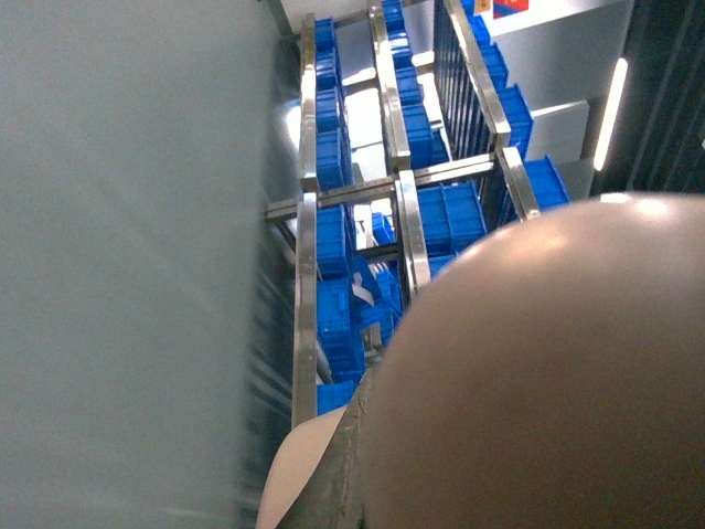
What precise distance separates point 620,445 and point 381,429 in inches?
1.17

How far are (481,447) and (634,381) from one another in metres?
0.018

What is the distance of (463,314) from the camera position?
2.28 inches

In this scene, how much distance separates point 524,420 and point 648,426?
1.2 centimetres

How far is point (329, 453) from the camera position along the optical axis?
81mm

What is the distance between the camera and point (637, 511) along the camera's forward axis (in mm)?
44

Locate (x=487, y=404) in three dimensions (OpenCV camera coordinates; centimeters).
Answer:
(1.6, 1.7, 5.2)

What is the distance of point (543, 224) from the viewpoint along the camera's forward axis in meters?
0.062

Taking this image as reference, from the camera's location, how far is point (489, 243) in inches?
2.58

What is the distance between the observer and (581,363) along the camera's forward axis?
0.160 ft

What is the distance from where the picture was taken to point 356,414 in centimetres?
8.8

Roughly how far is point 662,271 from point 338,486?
0.057 m

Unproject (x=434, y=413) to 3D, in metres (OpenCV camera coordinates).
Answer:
(0.010, 0.019, 0.056)

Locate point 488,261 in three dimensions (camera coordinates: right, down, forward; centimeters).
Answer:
(1.9, 0.0, 6.2)

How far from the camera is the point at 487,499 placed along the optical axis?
0.160 feet

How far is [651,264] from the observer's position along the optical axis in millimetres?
52

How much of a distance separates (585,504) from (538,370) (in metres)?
0.014

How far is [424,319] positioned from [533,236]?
1.9 cm
